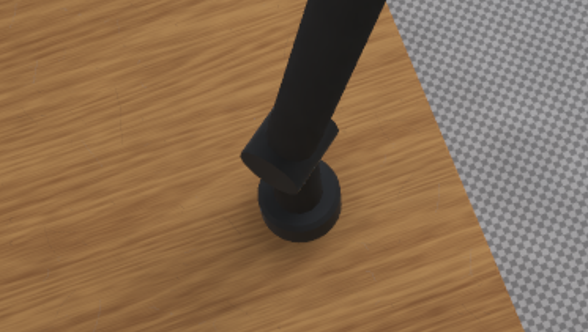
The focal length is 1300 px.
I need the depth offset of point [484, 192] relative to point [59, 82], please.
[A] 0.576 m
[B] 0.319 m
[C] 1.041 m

A

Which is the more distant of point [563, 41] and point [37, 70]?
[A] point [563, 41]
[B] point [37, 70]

A

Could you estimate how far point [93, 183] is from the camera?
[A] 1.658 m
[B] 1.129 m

B

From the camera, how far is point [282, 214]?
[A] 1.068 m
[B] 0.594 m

A

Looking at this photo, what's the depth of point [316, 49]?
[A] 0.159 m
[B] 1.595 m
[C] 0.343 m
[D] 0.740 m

D

